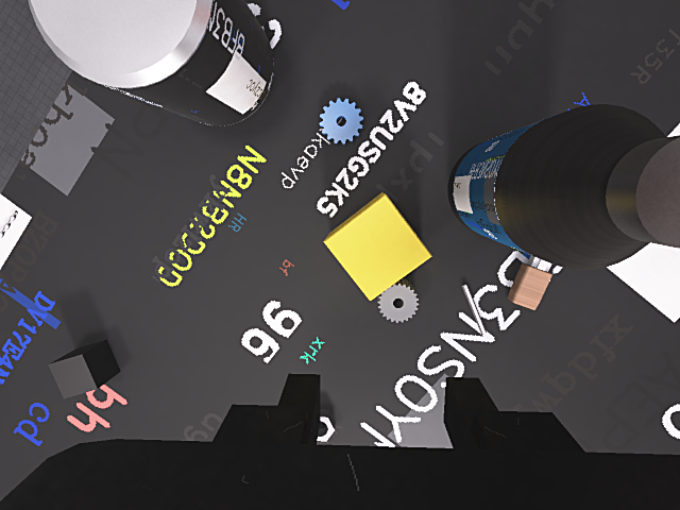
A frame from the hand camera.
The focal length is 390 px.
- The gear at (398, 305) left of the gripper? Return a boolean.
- False
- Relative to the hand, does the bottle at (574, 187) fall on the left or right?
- Looks like right.
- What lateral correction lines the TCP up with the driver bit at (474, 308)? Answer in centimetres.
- 7.2 cm to the right to line up with the driver bit at (474, 308).
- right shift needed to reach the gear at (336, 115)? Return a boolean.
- False
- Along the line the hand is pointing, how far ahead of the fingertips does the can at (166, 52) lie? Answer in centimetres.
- 3.5 cm.
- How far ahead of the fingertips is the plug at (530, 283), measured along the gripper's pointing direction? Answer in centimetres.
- Close to 12.6 cm.
